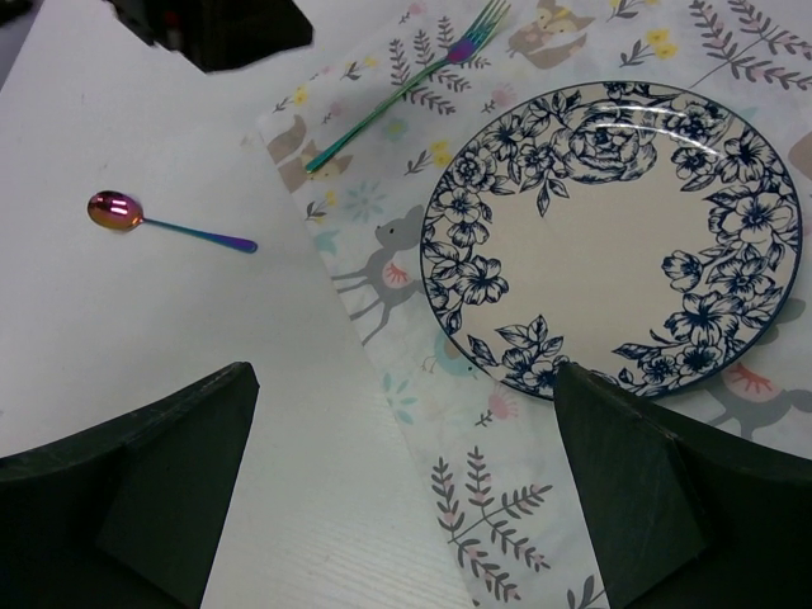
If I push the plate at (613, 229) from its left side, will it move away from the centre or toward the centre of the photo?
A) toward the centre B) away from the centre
B
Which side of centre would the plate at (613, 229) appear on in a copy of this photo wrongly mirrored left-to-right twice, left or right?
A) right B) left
A
